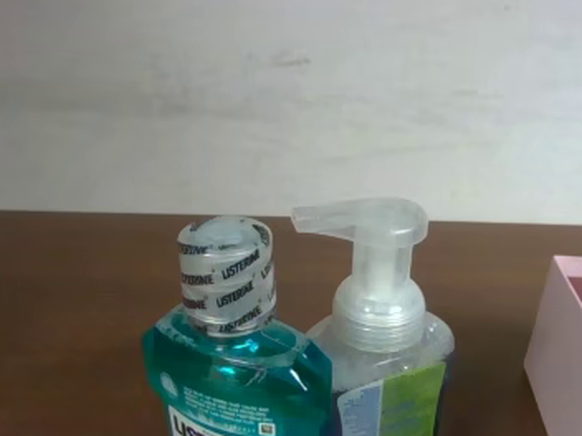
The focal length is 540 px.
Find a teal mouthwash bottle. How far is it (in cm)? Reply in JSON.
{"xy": [237, 369], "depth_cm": 18.6}
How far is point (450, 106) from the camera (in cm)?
56.5
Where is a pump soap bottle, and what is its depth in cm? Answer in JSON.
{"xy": [387, 342], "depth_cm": 23.1}
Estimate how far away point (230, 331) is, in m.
0.18
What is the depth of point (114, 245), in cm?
54.8
